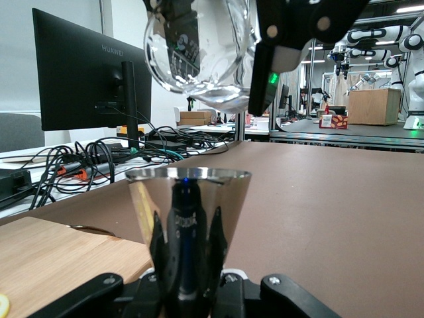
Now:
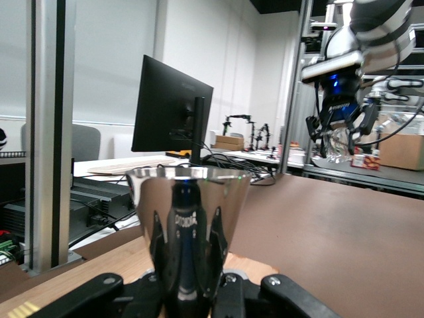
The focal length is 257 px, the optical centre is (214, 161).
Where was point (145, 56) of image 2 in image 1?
[35, 10]
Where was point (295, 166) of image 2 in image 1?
[263, 133]
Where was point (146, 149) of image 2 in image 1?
[62, 126]
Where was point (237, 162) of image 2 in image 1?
[188, 134]
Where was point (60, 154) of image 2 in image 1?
out of view
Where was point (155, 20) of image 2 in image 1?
out of view
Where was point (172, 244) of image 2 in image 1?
on the gripper
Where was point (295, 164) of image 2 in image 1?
[261, 131]
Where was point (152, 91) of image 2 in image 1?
[56, 56]
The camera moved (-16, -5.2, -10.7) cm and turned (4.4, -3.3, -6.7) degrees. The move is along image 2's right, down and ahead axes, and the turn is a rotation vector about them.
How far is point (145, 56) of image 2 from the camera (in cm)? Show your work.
Same point in image 1: (35, 10)
Lens distortion: small
Corrected for the turn = (35, 10) rotated by (-4.4, 3.3, 6.7) degrees = (79, 23)
Disparity in x = 79 - 145 = -66 px
Pixels from centre = 79 - 214 = -135 px
Depth = (focal length · move right - pixels from centre · move ahead) / disparity = (257 · (-16) - (-135) · (-10.7)) / (-66) = (-4112 - 1444.5) / (-66) = -5556.5 / (-66) = 84.2 cm
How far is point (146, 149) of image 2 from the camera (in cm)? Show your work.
Same point in image 1: (62, 126)
Lens distortion: small
Corrected for the turn = (62, 126) rotated by (-4.4, 3.3, 6.7) degrees = (86, 131)
Disparity in x = 86 - 146 = -60 px
Pixels from centre = 86 - 214 = -128 px
Depth = (focal length · move right - pixels from centre · move ahead) / disparity = (257 · (-16) - (-128) · (-10.7)) / (-60) = (-4112 - 1369.6) / (-60) = -5481.6 / (-60) = 91.4 cm
